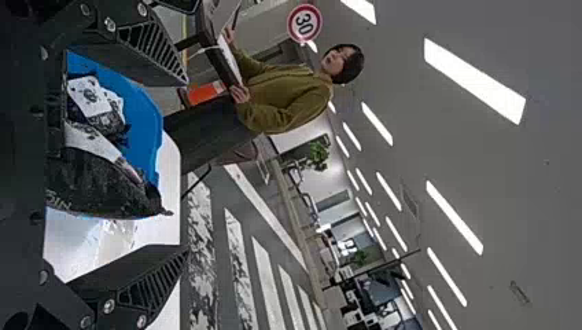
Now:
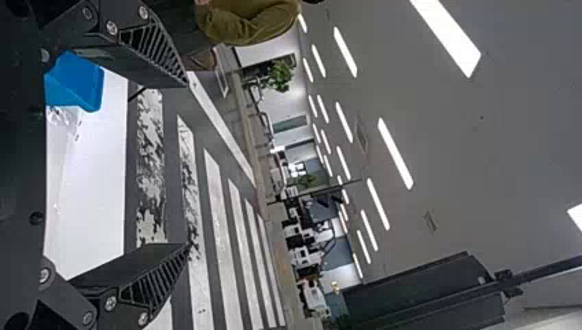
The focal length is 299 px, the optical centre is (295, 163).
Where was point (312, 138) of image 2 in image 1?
[357, 212]
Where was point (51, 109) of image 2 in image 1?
[109, 220]
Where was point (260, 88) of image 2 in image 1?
[299, 170]
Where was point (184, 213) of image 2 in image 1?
[238, 310]
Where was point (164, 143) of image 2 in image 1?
[213, 237]
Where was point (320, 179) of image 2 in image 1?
[374, 254]
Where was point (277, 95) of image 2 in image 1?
[317, 174]
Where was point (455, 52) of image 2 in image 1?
[494, 103]
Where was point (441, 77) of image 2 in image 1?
[485, 130]
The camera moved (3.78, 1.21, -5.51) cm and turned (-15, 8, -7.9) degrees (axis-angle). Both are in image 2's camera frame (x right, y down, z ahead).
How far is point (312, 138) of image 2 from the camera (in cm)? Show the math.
Match in image 1: (357, 212)
Lens distortion: small
Corrected for the turn = (357, 212) rotated by (15, -8, 7.9) degrees = (312, 138)
Disparity in x = 312 - 312 = 0 px, too small to triangulate
Depth ≈ 841.3 cm
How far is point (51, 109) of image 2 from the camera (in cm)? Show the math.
Match in image 1: (109, 220)
Lens distortion: small
Corrected for the turn = (109, 220) rotated by (15, -8, 7.9) degrees = (45, 111)
Disparity in x = 45 - 51 = -6 px, too small to triangulate
Depth ≈ 51.2 cm
